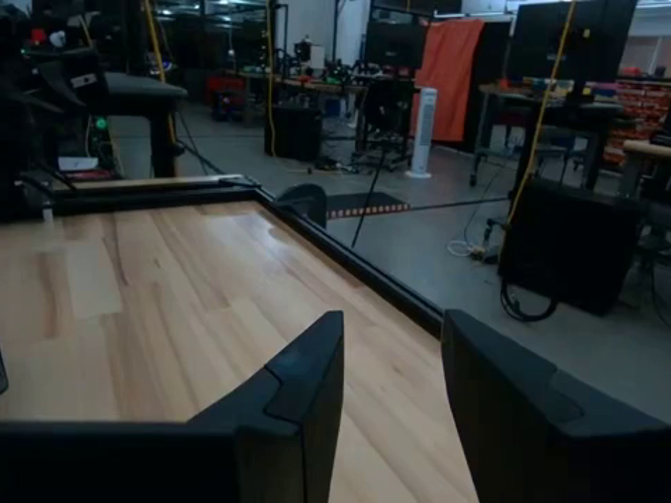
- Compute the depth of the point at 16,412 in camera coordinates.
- 0.31 m from the camera.
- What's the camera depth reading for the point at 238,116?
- The point at 238,116 sits about 5.03 m away.
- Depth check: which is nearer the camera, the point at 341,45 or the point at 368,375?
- Closer: the point at 368,375
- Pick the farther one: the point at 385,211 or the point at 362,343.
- The point at 385,211, it's more distant.
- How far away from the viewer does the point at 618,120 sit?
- 2.54 m from the camera.
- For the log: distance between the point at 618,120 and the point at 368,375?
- Looks like 2.82 m.
